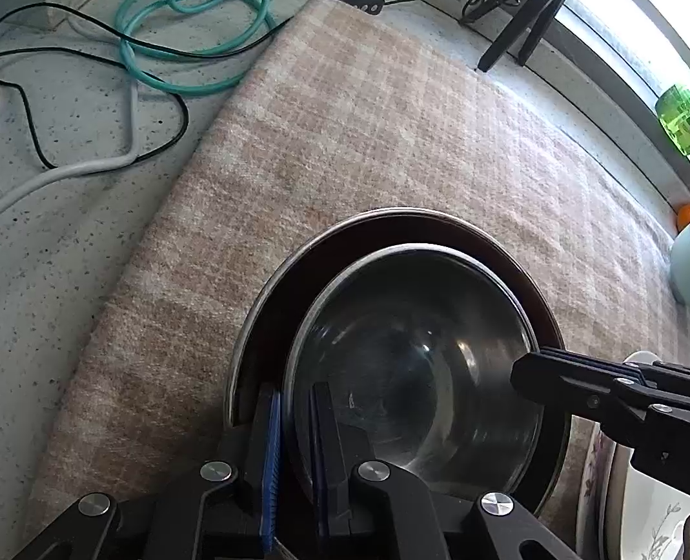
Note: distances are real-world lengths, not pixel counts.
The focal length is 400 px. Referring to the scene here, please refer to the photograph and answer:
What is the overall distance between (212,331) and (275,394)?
8.1 cm

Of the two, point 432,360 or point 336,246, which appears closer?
point 336,246

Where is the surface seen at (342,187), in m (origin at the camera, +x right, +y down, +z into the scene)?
(-0.001, -0.054, 0.226)

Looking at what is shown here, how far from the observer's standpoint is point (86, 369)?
14.9 centimetres

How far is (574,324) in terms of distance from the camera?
10.54 inches

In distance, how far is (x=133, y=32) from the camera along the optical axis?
251 mm

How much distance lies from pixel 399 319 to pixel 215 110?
19.7 cm

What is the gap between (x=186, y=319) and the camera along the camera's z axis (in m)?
0.175

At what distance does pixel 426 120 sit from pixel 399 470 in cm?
25.4

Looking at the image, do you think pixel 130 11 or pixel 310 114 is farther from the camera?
pixel 130 11

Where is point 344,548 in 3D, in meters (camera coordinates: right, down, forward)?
(0.001, 0.051, 0.064)

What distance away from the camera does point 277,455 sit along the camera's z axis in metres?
0.086

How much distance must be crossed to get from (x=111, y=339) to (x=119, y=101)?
0.179m

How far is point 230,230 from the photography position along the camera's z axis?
0.197m

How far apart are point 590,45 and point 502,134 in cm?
29.3

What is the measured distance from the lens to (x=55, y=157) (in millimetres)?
201

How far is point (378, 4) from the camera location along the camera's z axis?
345 millimetres

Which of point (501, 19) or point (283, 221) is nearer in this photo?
point (283, 221)

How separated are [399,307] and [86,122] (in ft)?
0.778

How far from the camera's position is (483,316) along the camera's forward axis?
162 millimetres

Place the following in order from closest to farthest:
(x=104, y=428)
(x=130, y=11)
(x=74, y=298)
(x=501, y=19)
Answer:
(x=104, y=428) → (x=74, y=298) → (x=130, y=11) → (x=501, y=19)

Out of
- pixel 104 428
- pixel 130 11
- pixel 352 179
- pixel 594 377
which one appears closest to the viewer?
pixel 594 377

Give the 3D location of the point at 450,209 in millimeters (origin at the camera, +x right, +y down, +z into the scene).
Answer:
(69, -46, 251)
